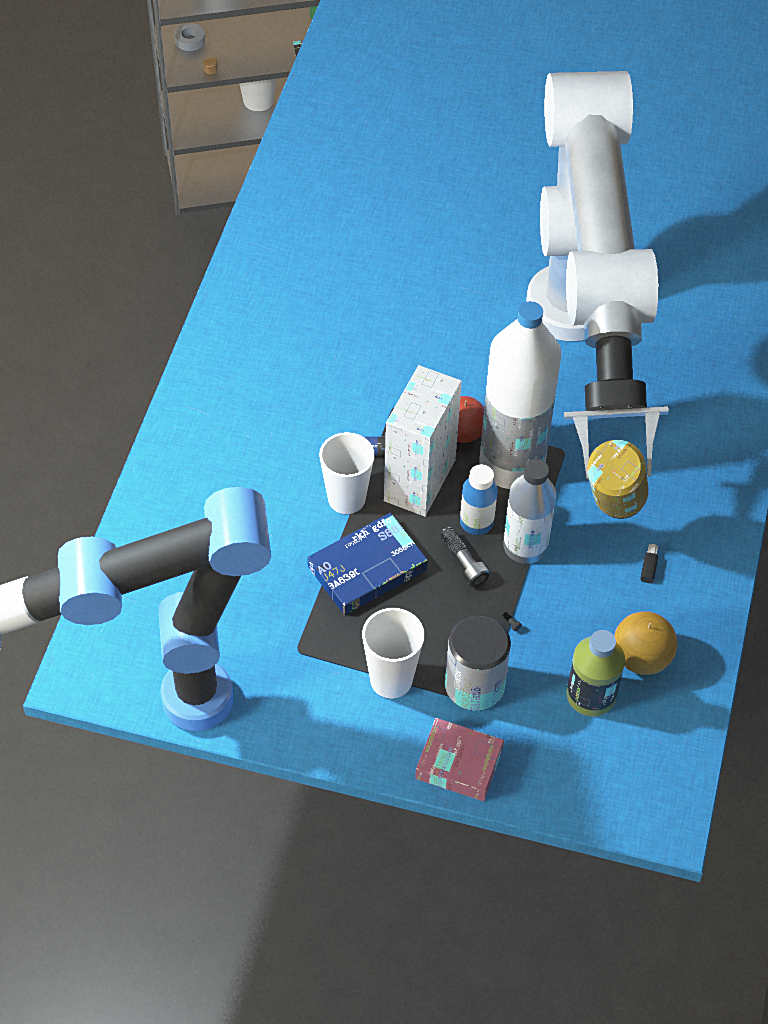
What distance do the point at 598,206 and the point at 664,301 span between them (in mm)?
364

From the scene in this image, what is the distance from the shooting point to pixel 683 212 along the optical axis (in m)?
2.82

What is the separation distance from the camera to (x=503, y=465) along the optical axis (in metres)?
2.49

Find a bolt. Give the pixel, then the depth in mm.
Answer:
(465, 558), 2434 mm

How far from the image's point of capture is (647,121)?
2.92 meters

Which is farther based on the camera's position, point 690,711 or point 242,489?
point 690,711

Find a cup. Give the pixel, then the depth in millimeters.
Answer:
(346, 470), 2502 millimeters

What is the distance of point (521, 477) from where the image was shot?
7.753 feet

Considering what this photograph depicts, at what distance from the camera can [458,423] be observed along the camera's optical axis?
2526 mm

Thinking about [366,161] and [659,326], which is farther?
[366,161]

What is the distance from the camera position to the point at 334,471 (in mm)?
2494

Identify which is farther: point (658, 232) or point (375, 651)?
point (658, 232)

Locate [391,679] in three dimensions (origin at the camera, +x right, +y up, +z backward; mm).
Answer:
(9, -201, -2295)

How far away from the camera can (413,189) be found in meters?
2.83

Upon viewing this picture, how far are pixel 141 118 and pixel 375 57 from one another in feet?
4.12

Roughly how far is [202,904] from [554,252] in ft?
4.12

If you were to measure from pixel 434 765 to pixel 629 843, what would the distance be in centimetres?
24.6

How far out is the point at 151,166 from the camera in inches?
159.54

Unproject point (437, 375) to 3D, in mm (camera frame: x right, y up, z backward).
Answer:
(68, 173, -2413)
